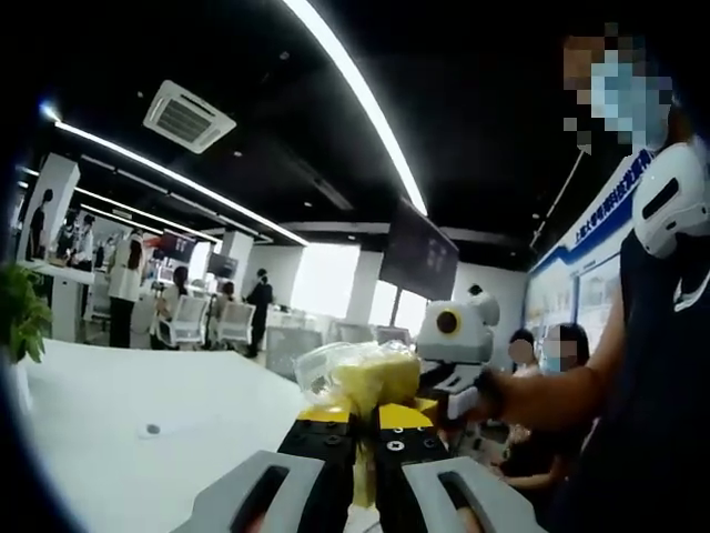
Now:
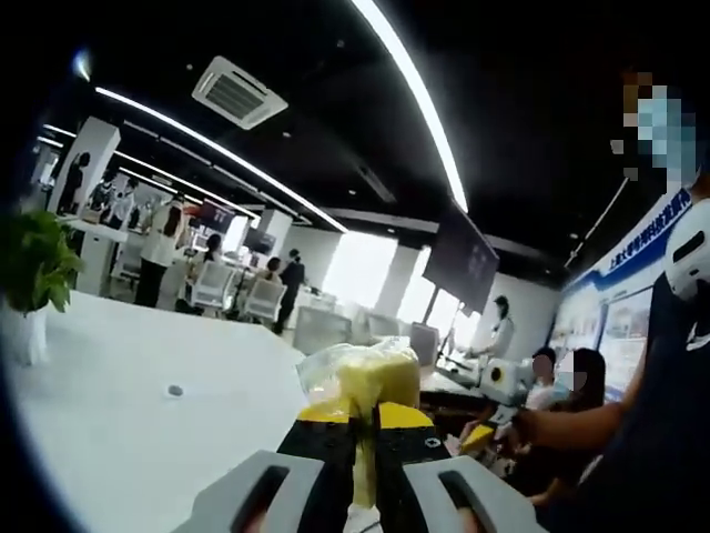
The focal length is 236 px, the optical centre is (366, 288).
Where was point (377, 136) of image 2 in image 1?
[326, 144]
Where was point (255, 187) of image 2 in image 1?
[213, 210]
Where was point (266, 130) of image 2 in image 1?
[218, 151]
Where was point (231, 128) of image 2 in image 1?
[183, 153]
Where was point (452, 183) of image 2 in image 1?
[405, 182]
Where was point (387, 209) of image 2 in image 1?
[344, 216]
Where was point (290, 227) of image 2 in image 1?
[251, 247]
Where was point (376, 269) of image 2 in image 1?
[342, 277]
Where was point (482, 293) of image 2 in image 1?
[445, 286]
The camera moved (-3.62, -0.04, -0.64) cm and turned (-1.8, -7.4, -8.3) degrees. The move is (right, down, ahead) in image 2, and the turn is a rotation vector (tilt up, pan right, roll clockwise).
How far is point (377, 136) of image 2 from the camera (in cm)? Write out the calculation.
Match in image 1: (326, 144)
Lens distortion: too large to triangulate
Depth: about 210.4 cm
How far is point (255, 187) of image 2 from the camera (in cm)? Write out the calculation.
Match in image 1: (213, 210)
Lens distortion: too large to triangulate
Depth: about 438.6 cm
